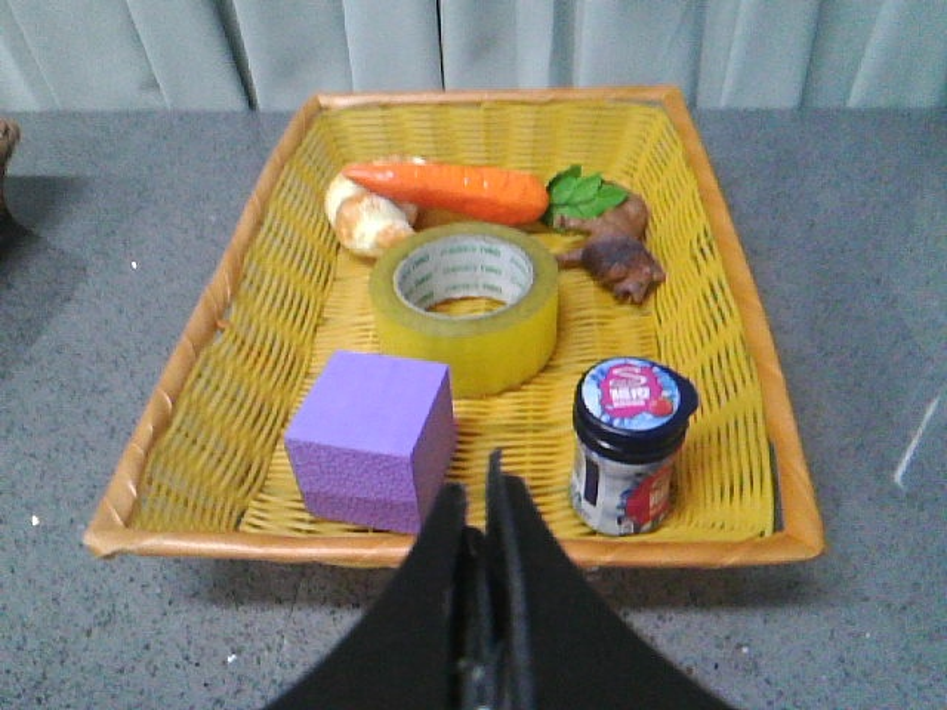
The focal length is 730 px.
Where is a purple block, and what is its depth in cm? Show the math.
Pixel: (372, 438)
Opposite edges: (353, 522), (386, 355)
Size in the image = sqrt((386 - 353)**2 + (522 - 355)**2) = 170 px
Actual size ~ 8.0 cm
Depth = focal length * actual size / size in the image = 730 * 8.0 / 170 = 34.4 cm
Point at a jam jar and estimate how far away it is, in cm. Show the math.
Pixel: (632, 445)
Opposite edges: (576, 433), (674, 460)
Size in the image = sqrt((674 - 576)**2 + (460 - 433)**2) = 102 px
Actual size ~ 4.2 cm
Depth = focal length * actual size / size in the image = 730 * 4.2 / 102 = 30.1 cm
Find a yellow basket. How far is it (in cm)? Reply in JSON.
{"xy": [209, 357], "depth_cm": 38.2}
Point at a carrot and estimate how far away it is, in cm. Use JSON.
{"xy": [446, 187], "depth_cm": 48.5}
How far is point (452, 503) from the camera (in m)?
0.10
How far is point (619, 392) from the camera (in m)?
0.30
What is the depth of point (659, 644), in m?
0.31
